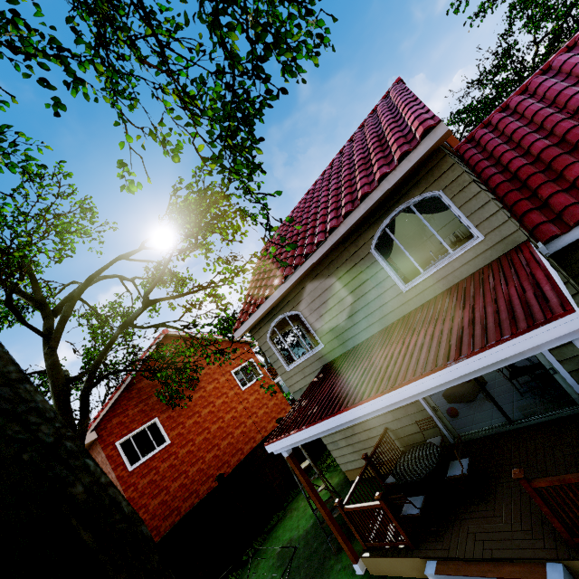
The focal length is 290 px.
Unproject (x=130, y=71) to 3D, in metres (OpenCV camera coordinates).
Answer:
(-2.92, -4.02, 5.33)

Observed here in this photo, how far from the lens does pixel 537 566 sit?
12.5 ft

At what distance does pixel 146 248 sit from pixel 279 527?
1376 cm

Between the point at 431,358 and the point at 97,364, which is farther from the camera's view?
the point at 97,364

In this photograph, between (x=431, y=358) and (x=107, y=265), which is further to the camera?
(x=107, y=265)

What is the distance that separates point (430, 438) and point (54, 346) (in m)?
13.4

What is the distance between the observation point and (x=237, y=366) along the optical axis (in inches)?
747

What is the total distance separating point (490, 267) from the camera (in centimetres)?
562

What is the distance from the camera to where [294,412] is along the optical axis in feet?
23.1

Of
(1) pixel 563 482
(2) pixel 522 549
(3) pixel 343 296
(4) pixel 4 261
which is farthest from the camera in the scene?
(4) pixel 4 261

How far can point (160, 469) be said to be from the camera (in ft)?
44.4

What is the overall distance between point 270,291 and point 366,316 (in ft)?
9.97

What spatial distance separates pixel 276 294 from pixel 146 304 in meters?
4.93

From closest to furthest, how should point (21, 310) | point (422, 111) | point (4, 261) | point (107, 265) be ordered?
point (422, 111) → point (4, 261) → point (107, 265) → point (21, 310)

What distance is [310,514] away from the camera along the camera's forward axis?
935 centimetres

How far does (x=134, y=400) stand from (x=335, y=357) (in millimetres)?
11360

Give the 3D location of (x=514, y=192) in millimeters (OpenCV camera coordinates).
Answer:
(5196, -2248, 6691)

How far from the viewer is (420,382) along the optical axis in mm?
4004

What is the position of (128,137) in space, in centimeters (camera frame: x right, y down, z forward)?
(-344, -322, 616)

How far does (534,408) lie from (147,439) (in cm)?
1521

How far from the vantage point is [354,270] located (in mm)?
7664

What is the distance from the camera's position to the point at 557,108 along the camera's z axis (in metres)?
6.72

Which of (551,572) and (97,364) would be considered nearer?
(551,572)
